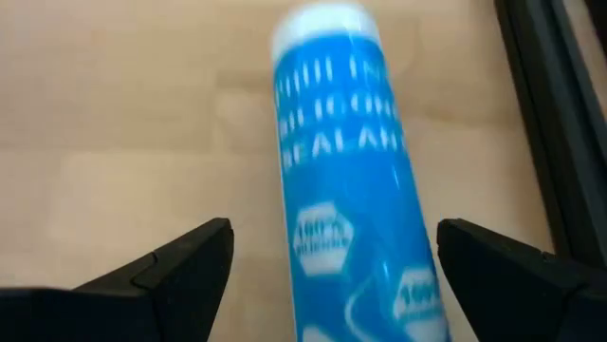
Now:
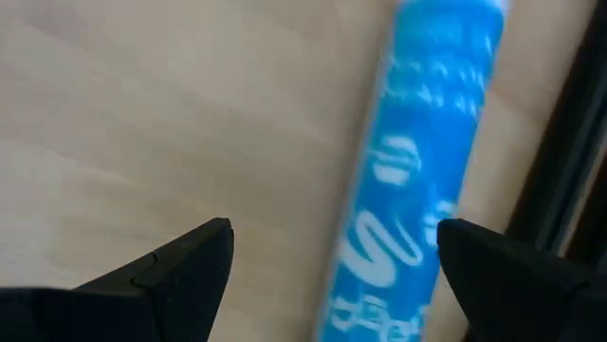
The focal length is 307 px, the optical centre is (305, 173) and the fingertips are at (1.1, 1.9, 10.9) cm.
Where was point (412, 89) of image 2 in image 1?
[306, 147]
